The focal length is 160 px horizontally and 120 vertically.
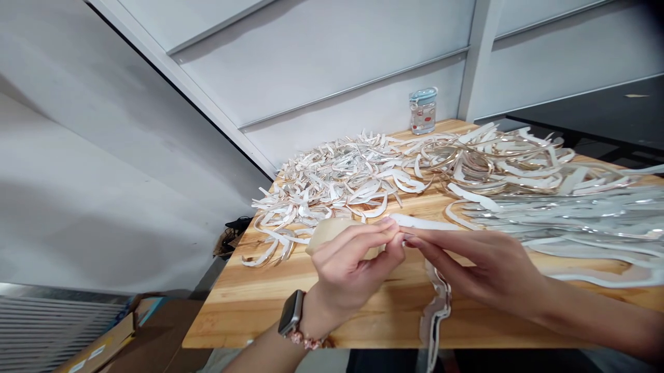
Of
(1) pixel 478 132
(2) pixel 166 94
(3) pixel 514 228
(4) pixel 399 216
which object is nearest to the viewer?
(4) pixel 399 216

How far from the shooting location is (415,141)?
576 mm

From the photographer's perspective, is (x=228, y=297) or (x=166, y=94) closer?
(x=228, y=297)

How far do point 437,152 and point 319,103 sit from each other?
1.648ft

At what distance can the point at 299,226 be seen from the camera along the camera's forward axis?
1.300 ft

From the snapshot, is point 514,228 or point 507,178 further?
point 507,178

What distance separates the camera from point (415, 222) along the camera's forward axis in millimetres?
218

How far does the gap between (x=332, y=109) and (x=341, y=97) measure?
0.067 meters

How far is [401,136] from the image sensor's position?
658 millimetres

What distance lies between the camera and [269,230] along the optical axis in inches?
15.42

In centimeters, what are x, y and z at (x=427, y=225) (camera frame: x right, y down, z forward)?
(12.5, 6.8, 21.7)

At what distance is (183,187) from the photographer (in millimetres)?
1144

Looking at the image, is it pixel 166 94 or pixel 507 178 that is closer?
pixel 507 178

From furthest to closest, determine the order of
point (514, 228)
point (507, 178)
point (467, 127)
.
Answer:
point (467, 127) → point (507, 178) → point (514, 228)

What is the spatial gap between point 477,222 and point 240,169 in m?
1.356

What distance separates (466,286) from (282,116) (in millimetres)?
807

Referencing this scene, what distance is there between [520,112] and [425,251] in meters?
0.825

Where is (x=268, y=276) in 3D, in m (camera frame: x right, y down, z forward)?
(-0.126, 0.232, 0.316)

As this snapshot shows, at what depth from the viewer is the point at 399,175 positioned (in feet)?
1.399

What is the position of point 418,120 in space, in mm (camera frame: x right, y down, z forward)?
(305, -320, 591)

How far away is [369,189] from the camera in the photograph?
1.396ft

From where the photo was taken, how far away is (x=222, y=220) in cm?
132.8

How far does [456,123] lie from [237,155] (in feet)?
4.222
